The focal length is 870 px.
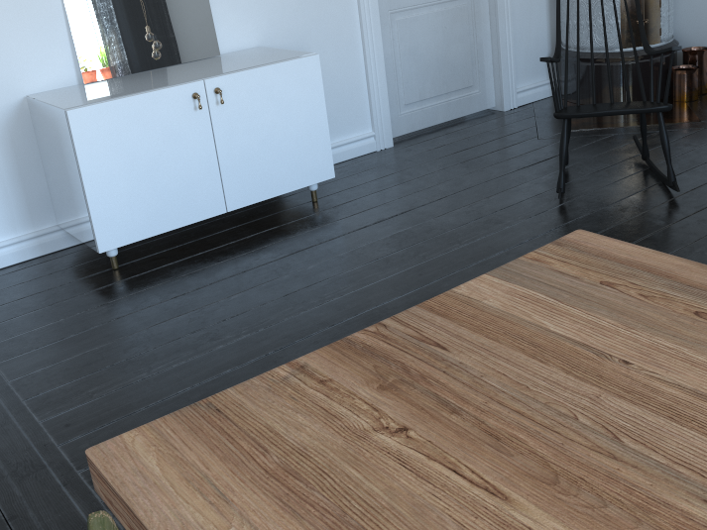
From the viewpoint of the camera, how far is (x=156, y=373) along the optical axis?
2.92 metres

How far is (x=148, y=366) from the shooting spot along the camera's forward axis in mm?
2968

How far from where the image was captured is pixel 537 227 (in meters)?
3.68

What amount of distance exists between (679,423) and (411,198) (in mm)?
3150

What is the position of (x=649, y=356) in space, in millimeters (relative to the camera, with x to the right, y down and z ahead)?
(431, 132, 1268)

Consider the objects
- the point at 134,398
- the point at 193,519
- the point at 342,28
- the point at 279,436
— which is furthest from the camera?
the point at 342,28

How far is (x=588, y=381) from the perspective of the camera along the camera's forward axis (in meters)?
1.23

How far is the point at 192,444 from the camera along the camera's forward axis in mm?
1204

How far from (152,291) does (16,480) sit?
1.21 meters

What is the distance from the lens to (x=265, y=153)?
401 centimetres

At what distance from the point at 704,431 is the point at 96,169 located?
9.68 ft

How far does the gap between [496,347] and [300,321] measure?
6.01 ft

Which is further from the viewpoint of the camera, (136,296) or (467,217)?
(467,217)

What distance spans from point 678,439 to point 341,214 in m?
3.11

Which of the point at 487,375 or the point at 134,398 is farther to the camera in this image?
the point at 134,398

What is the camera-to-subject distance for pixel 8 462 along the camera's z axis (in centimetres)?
253

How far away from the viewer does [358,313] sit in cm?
313

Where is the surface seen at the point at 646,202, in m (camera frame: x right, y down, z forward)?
(1.29, -0.27, 3.79)

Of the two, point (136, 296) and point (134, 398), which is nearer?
point (134, 398)

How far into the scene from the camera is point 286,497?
1.07 metres

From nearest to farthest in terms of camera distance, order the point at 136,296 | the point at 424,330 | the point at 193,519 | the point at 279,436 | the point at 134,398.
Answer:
the point at 193,519 < the point at 279,436 < the point at 424,330 < the point at 134,398 < the point at 136,296

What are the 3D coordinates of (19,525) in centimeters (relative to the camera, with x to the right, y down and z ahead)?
(-84, 65, 227)

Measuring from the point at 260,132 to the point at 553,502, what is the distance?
315 centimetres
